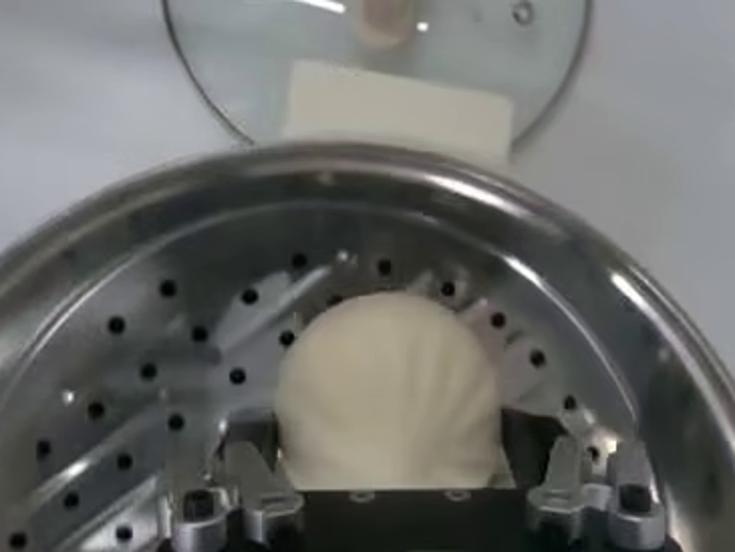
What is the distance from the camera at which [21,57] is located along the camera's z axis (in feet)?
1.375

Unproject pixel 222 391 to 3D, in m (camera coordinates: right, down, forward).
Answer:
(-0.059, 0.047, 0.268)

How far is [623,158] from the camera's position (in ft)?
1.441

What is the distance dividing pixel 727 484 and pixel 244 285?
0.195 metres

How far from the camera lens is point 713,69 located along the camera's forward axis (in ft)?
1.472

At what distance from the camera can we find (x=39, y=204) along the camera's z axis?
0.411m

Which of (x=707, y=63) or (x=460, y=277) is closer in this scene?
(x=460, y=277)

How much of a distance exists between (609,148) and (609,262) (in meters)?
0.221

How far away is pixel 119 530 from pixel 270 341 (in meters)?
0.093

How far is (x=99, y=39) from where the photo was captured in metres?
0.421

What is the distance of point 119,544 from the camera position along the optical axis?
255 mm

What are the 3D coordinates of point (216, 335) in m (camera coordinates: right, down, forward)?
(-0.061, 0.024, 0.266)

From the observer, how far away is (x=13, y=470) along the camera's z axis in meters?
0.243

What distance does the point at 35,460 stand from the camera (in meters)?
0.247

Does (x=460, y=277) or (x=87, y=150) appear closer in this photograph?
(x=460, y=277)

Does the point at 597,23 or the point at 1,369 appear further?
the point at 597,23

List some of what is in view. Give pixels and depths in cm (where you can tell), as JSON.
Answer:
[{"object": "cream-white baozi", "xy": [385, 373]}, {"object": "perforated tray", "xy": [95, 418], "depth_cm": 25.3}]

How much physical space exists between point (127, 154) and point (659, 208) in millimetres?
346
